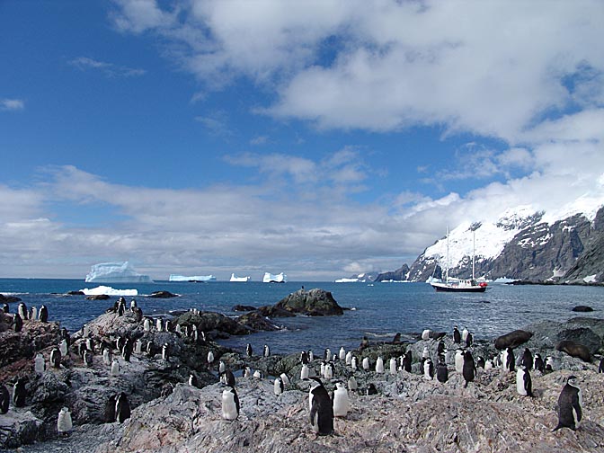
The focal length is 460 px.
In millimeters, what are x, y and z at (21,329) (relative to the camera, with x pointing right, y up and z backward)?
(-13251, -4855, -21656)

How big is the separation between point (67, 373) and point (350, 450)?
13792 mm

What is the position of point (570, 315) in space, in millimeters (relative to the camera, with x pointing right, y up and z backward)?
(32730, -10910, -56000)

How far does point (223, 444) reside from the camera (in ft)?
29.0

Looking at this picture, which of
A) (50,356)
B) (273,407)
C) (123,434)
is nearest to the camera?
(123,434)

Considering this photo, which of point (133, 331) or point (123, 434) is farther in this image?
point (133, 331)

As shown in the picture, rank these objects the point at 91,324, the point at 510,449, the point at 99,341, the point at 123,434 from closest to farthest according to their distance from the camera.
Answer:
the point at 510,449 < the point at 123,434 < the point at 99,341 < the point at 91,324

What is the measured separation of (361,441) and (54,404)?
41.8ft

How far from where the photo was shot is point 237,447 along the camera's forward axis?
28.5ft

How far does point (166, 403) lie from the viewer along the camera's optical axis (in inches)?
468

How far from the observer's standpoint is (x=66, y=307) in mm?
65125

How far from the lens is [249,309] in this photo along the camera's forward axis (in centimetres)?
6297

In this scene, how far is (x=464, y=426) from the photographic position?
346 inches

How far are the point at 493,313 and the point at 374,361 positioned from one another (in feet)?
141

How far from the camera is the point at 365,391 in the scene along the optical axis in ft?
59.4

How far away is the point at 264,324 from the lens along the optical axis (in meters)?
44.2

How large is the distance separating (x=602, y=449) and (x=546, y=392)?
156 inches

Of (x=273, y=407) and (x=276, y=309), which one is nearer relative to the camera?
(x=273, y=407)

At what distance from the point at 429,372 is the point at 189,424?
10158 millimetres

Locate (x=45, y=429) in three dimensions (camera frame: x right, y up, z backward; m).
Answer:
(-7.77, -6.14, -13.91)

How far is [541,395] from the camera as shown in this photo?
40.0ft

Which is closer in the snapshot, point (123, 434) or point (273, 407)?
point (123, 434)

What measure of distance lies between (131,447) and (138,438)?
24 centimetres
